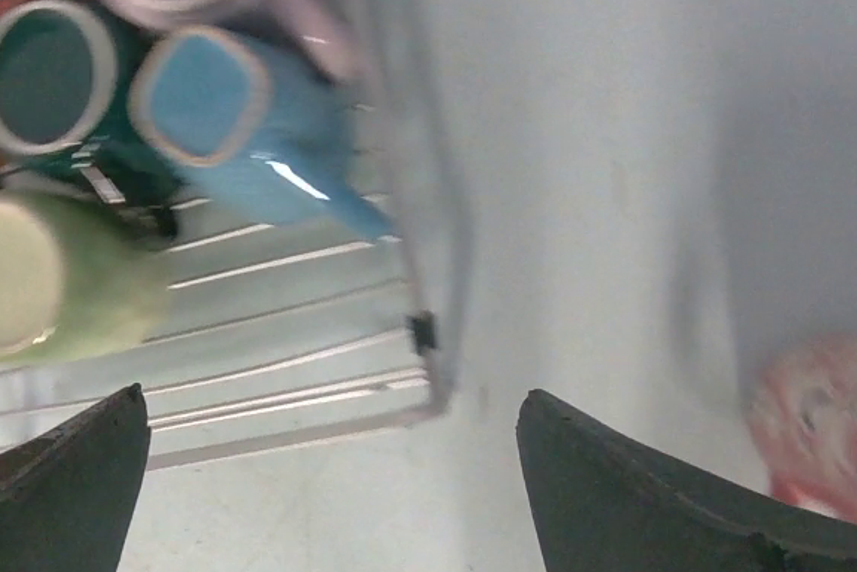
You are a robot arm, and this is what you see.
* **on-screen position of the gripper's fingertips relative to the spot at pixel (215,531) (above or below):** Above
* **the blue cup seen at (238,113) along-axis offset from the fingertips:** 14.0 cm
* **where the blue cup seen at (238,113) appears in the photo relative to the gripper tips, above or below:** Above
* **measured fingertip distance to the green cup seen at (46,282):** 19.3 cm
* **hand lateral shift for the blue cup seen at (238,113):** Left by 3.7 cm
